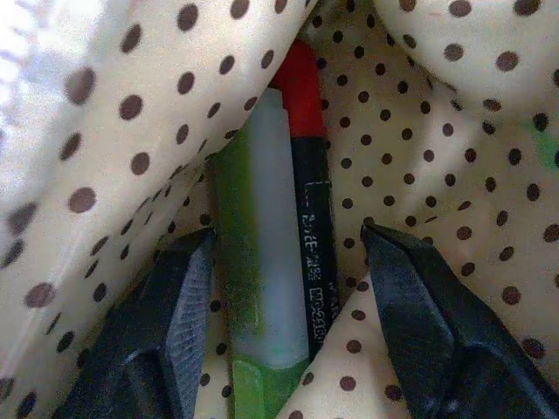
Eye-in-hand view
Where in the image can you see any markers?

(279, 217)

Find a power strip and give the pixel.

Not in frame.

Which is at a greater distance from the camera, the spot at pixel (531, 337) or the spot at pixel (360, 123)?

The spot at pixel (360, 123).

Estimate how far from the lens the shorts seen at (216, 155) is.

Not in frame.

